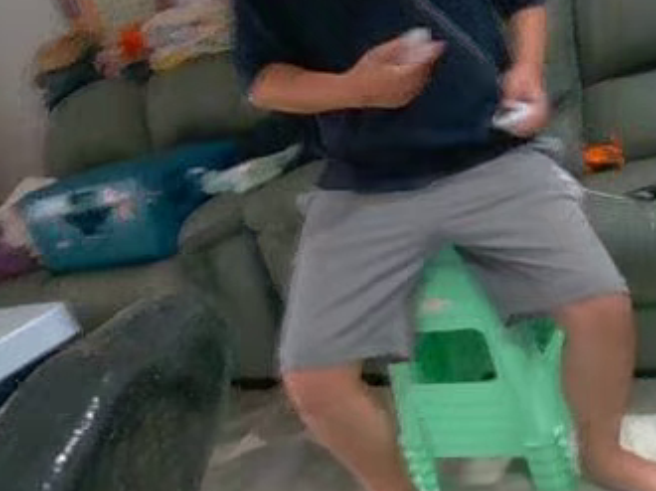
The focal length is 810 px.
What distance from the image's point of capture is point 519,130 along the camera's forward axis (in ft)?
3.780

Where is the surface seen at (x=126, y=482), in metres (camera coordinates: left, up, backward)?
(0.018, -0.022, -0.074)

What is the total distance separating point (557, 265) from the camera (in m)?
1.126

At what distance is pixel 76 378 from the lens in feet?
0.251

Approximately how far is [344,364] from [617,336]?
41.2 centimetres

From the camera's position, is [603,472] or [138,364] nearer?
[138,364]

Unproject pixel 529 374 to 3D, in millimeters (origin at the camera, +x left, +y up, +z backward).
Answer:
(-331, -213, -1277)

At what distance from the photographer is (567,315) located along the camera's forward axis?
1.146 m

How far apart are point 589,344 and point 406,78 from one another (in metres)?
0.475

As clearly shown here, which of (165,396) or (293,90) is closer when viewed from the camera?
(165,396)

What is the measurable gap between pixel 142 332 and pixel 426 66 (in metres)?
1.025

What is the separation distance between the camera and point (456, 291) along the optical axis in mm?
1272

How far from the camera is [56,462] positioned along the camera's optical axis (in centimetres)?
6.7

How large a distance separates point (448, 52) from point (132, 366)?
1.061 m

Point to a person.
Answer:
(394, 48)

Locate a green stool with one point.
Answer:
(482, 386)

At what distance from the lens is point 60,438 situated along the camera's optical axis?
69mm

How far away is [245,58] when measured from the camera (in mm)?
1146
